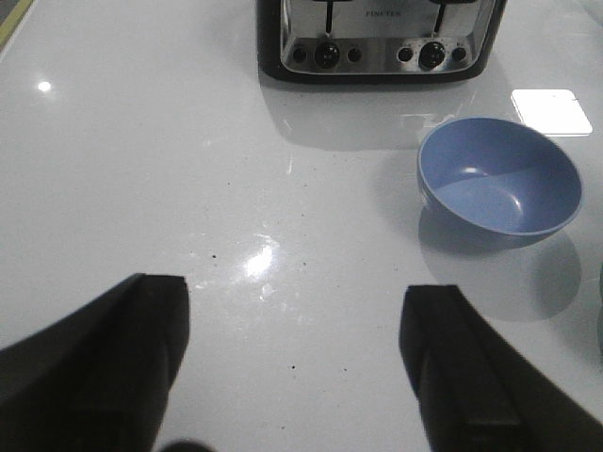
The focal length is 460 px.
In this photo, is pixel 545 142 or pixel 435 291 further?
pixel 545 142

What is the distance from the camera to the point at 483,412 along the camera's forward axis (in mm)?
71

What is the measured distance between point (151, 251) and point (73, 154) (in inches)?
6.01

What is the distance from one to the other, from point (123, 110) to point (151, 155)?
8.2cm

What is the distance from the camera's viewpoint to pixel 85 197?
43.7 centimetres

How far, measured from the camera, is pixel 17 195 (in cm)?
43.6

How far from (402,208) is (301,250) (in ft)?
0.352

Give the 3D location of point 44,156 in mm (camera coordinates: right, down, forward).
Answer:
(-259, -48, 468)

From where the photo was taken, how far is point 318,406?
325 mm

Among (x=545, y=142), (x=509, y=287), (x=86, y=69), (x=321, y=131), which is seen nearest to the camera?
(x=509, y=287)

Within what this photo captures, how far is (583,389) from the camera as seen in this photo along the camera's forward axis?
33.5 centimetres

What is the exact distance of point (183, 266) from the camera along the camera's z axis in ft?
1.286

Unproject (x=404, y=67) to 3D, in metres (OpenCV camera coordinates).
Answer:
(0.114, -0.153, 0.515)

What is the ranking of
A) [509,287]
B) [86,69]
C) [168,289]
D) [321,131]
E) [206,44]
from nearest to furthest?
1. [168,289]
2. [509,287]
3. [321,131]
4. [86,69]
5. [206,44]

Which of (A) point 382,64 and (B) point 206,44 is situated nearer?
(A) point 382,64

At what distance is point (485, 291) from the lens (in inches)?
15.08

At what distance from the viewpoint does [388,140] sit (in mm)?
494

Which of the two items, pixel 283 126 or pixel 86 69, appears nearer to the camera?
pixel 283 126

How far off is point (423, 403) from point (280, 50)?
0.461m

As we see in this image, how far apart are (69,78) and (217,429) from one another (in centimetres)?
43.8

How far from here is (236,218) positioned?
424mm

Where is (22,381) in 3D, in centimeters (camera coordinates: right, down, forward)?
(-4.1, 2.6, 6.8)

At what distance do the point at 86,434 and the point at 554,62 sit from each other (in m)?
0.659
